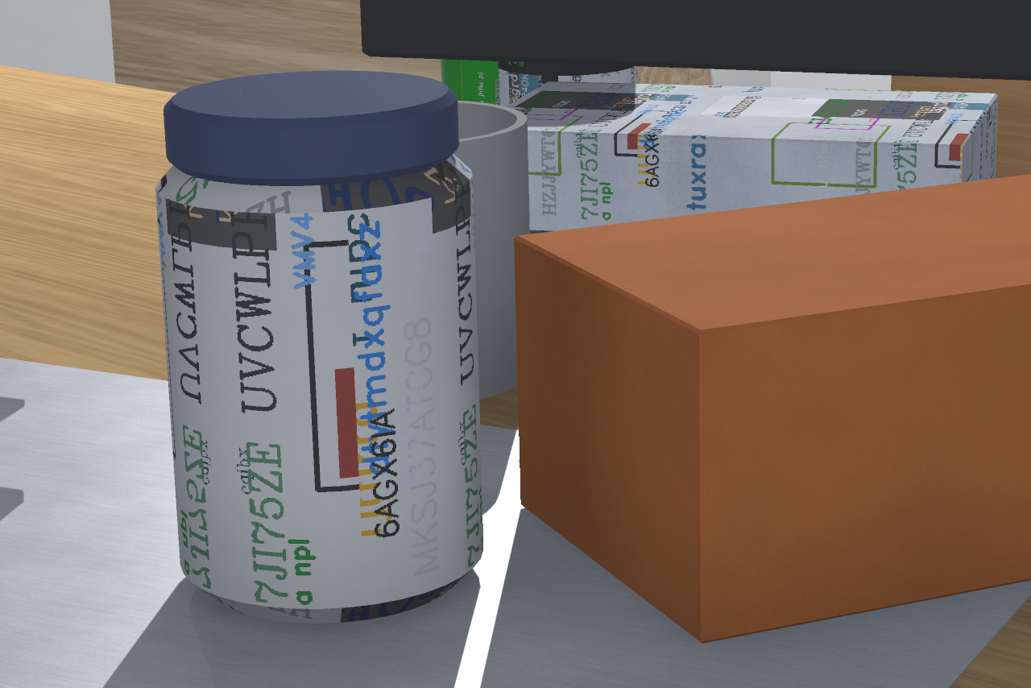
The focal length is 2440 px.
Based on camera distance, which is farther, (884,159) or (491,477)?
(884,159)

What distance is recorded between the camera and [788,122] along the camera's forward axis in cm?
81.9

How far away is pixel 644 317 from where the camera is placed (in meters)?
0.549

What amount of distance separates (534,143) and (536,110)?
0.125 ft

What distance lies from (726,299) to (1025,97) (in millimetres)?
2139

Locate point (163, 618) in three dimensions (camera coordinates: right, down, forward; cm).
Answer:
(-8.2, 6.4, 56.8)

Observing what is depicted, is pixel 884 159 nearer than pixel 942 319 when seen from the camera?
No

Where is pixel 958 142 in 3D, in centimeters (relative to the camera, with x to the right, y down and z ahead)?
(14.1, -6.4, 77.8)

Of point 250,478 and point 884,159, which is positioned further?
point 884,159

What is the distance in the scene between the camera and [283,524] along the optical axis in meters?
0.550

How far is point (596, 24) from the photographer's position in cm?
43.3

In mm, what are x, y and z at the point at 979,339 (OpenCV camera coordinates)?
(105, -1, 554)

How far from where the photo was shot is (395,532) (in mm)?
554

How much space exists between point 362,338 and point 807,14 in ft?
0.514

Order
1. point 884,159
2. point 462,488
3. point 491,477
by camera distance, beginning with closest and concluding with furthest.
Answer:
point 462,488 < point 491,477 < point 884,159

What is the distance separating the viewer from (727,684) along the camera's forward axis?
52.3 centimetres

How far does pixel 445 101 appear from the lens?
0.551 meters

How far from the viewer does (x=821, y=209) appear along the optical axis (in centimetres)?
63.6

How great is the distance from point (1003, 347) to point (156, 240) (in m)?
0.463

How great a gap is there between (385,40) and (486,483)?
0.226 metres

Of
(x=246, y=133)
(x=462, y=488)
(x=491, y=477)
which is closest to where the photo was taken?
(x=246, y=133)

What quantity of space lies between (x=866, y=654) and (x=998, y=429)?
0.211 ft

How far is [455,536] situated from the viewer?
22.34 inches
